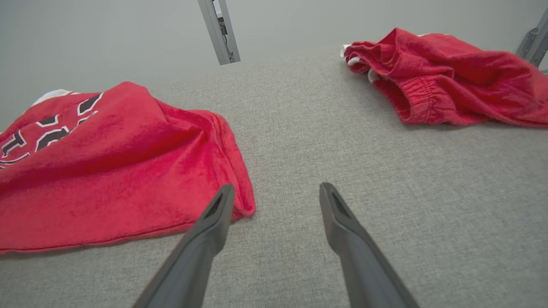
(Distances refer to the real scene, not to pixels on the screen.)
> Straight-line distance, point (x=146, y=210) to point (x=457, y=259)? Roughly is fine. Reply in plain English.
~7 in
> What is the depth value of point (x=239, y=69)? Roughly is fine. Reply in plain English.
Approximately 13 in.
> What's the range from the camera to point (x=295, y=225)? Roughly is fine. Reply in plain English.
Around 5 in.
